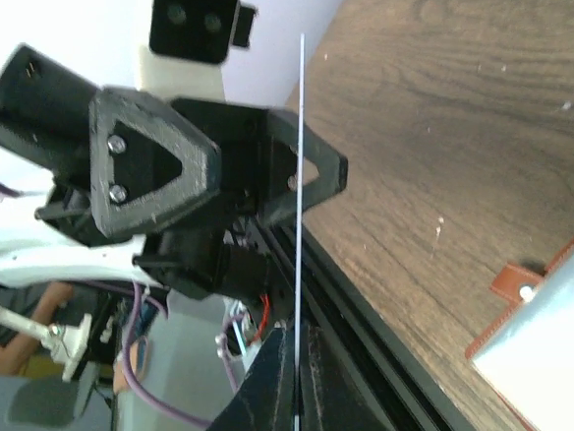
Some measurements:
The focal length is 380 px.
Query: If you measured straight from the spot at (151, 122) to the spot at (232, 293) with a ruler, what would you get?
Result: 315 mm
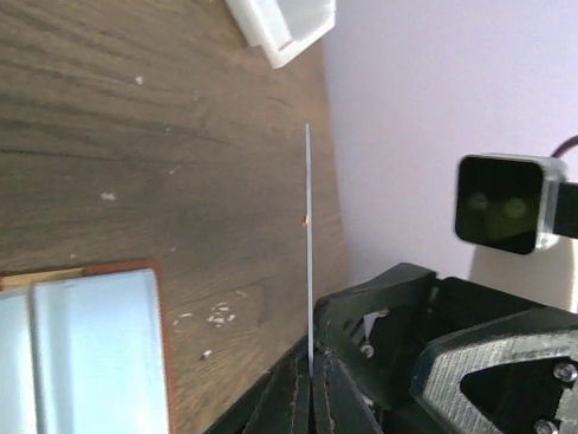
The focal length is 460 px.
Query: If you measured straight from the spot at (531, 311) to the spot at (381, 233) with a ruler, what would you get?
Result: 566 mm
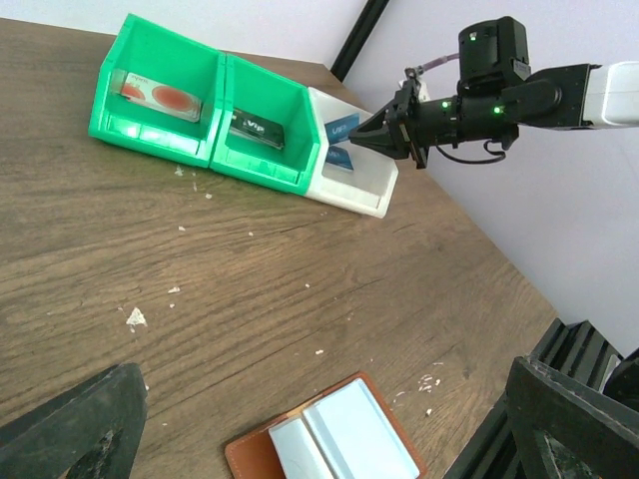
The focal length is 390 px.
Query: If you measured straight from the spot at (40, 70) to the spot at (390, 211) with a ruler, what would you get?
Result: 488 mm
